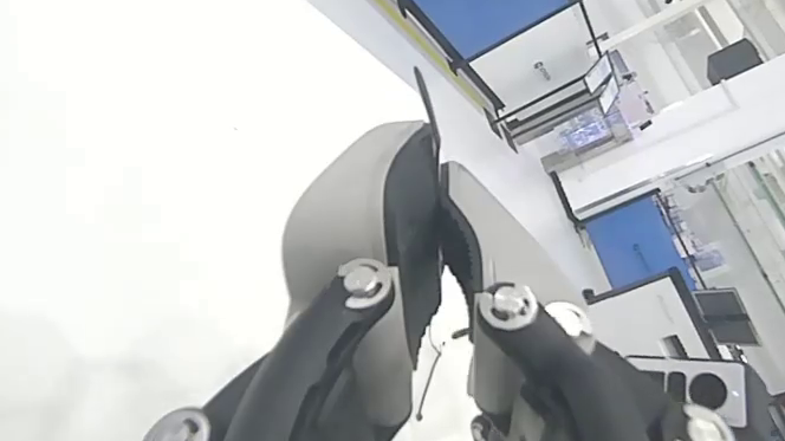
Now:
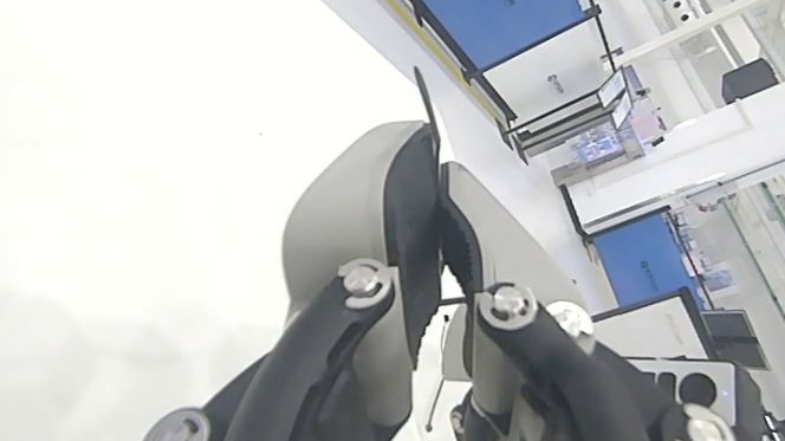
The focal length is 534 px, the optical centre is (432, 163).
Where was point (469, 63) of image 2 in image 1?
[455, 53]
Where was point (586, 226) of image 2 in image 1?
[578, 212]
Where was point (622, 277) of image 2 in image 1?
[614, 260]
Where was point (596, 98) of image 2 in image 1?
[583, 84]
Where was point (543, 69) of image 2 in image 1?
[529, 56]
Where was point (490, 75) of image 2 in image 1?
[476, 64]
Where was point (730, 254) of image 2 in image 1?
[720, 234]
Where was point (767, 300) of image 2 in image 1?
[758, 278]
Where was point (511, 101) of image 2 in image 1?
[498, 90]
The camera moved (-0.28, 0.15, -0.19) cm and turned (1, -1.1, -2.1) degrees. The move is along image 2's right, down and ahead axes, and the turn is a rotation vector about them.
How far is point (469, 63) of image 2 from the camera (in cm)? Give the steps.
Same point in image 1: (455, 53)
Lens distortion: small
Corrected for the turn = (455, 53) rotated by (-1, 1.1, 2.1) degrees = (469, 64)
Disparity in y = 64 - 63 = 1 px, too small to triangulate
Depth: about 337.7 cm
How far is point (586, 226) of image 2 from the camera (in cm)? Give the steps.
Same point in image 1: (578, 212)
Lens distortion: small
Corrected for the turn = (578, 212) rotated by (-1, 1.1, 2.1) degrees = (587, 227)
Disparity in x = 587 - 586 = 1 px, too small to triangulate
Depth: about 381.5 cm
